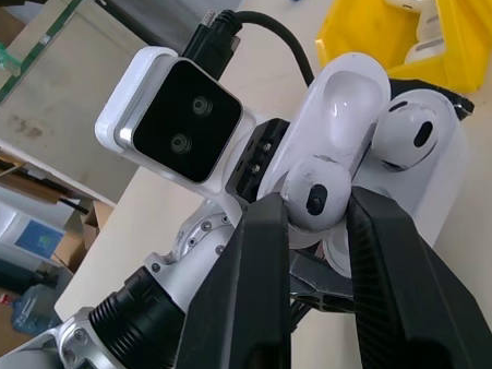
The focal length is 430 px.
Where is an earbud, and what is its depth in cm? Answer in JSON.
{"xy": [405, 138], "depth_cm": 11.7}
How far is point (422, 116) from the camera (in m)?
0.117
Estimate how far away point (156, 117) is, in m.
0.170
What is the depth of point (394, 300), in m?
0.063
